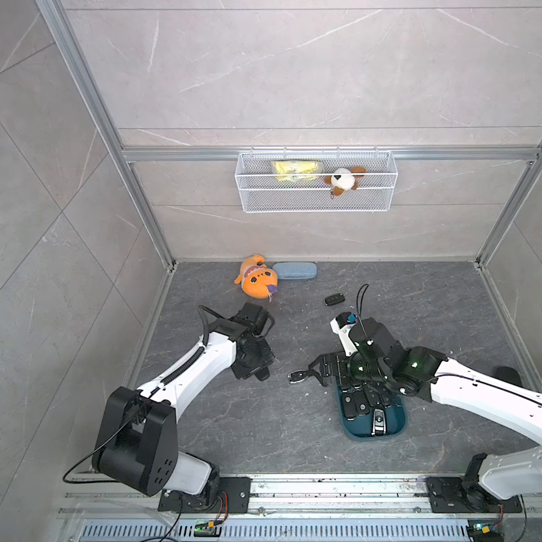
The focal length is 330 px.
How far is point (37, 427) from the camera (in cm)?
68.8
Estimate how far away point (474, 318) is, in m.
1.075
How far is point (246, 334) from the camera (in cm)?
63.5
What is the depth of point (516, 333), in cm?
109.3
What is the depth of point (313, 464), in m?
0.798
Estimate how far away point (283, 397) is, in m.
0.902
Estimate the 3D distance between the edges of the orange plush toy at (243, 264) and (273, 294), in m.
0.152
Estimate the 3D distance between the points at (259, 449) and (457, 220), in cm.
95.2
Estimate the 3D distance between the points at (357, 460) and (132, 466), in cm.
53.9
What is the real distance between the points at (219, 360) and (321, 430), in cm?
41.4
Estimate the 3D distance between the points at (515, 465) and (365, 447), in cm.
35.0
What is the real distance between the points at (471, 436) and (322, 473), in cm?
39.1
